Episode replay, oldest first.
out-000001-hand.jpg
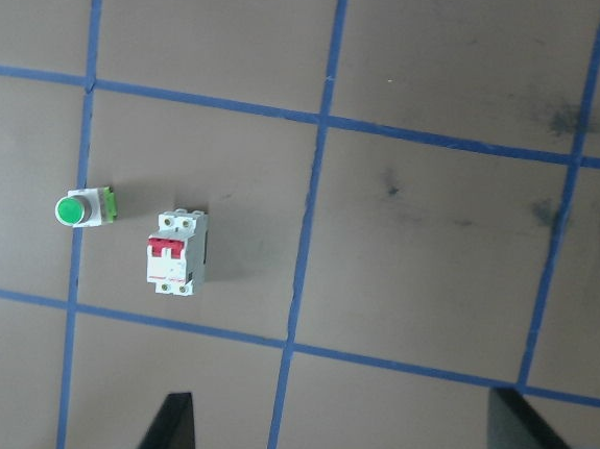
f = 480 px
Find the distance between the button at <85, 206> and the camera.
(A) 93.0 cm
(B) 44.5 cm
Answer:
(B)
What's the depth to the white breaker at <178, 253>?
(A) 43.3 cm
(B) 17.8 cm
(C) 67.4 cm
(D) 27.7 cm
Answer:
(A)
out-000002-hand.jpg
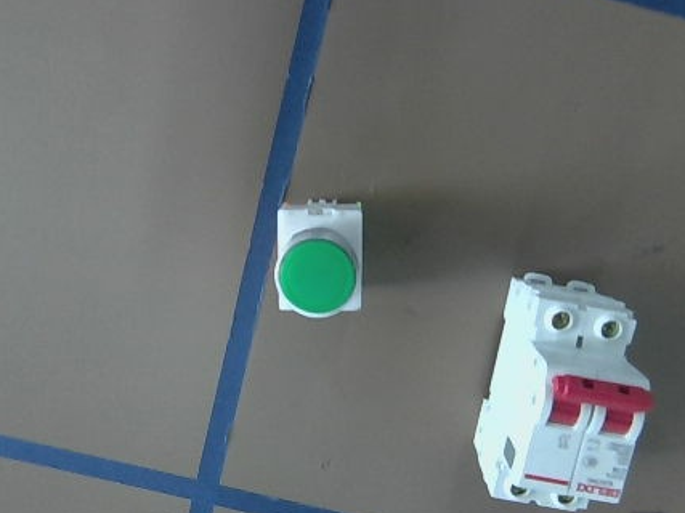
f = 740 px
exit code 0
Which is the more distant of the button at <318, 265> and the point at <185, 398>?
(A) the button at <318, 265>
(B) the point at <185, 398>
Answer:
(B)
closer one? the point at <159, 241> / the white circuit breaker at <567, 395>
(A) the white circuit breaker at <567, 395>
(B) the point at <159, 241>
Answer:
(A)
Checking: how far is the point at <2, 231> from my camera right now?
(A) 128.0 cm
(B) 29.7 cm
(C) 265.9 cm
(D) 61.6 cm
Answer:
(B)
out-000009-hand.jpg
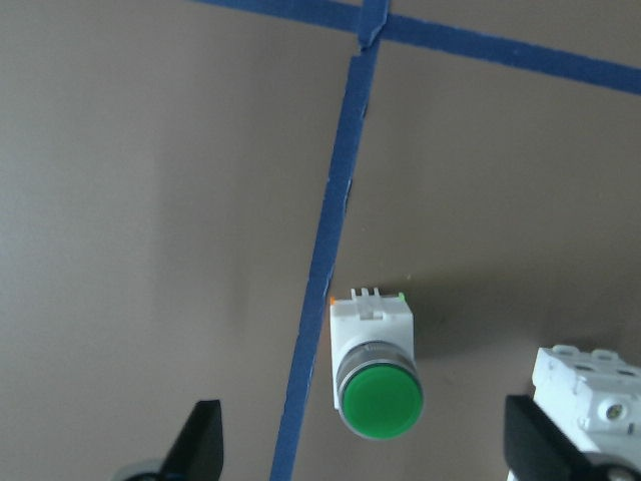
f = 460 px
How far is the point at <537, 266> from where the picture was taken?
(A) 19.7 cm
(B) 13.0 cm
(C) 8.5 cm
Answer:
(A)
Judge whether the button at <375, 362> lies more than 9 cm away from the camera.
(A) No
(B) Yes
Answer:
(B)
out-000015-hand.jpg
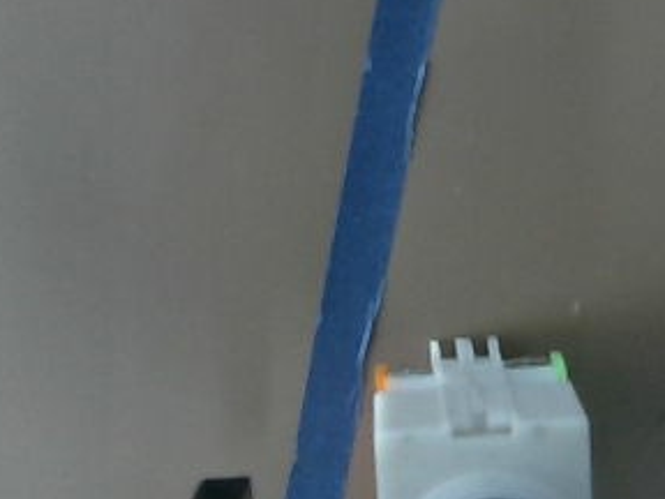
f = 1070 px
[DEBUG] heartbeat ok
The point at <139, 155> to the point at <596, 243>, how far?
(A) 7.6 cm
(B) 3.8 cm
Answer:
(A)
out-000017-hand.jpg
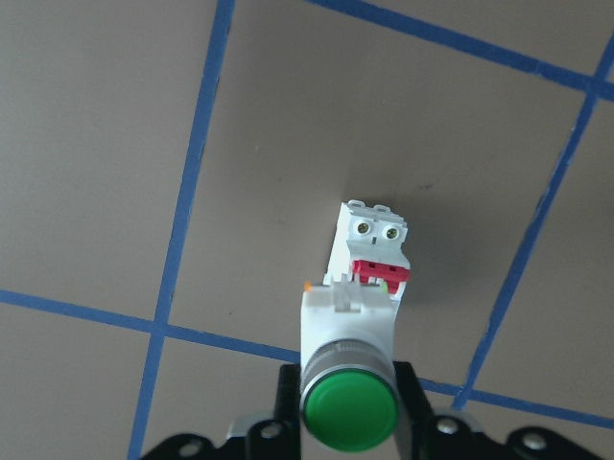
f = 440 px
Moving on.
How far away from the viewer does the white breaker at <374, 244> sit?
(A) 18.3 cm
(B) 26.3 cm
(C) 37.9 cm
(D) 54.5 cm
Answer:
(B)
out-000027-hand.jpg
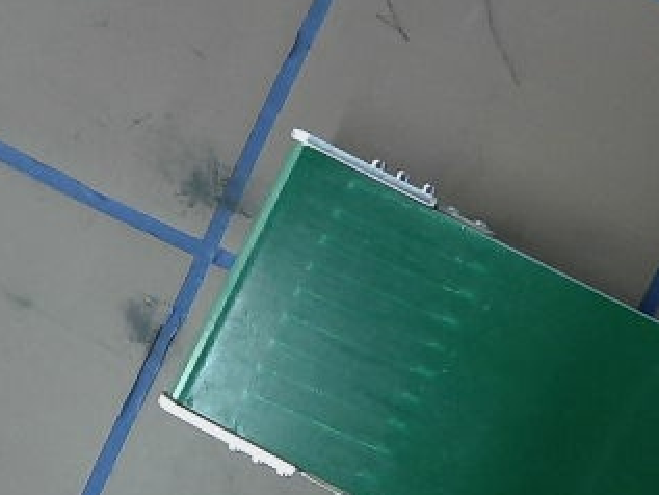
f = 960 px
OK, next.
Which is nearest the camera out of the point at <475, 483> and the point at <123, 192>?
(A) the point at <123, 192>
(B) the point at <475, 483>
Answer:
(B)
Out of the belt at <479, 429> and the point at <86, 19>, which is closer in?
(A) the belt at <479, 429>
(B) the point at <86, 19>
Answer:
(A)
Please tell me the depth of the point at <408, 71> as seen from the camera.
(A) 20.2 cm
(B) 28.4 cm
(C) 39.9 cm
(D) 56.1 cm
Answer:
(D)
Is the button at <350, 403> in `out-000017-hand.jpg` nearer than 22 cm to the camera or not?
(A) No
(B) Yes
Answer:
(B)
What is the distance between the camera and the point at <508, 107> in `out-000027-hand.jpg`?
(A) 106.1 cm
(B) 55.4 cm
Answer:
(B)
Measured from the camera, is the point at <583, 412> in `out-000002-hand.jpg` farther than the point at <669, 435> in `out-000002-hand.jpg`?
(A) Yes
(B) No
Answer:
(B)
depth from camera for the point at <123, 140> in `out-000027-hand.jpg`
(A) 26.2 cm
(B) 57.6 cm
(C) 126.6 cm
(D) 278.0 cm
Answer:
(B)
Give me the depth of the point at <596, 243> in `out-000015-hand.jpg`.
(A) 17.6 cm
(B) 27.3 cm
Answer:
(A)
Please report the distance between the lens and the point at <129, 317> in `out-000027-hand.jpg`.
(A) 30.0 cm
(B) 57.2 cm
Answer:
(B)
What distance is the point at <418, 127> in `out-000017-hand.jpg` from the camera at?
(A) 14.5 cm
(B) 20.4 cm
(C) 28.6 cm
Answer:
(C)
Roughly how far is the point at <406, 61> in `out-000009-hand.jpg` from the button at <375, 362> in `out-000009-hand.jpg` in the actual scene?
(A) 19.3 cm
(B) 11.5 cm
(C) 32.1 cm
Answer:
(B)
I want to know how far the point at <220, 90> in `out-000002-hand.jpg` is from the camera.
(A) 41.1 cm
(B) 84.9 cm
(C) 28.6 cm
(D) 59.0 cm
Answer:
(C)
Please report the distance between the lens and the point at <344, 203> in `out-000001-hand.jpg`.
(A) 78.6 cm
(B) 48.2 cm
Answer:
(B)
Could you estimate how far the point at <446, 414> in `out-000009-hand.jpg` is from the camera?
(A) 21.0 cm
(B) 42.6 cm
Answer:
(A)
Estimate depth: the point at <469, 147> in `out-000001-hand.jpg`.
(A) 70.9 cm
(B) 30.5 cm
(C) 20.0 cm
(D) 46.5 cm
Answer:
(D)
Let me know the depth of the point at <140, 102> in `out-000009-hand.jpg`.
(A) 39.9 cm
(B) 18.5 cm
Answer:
(B)
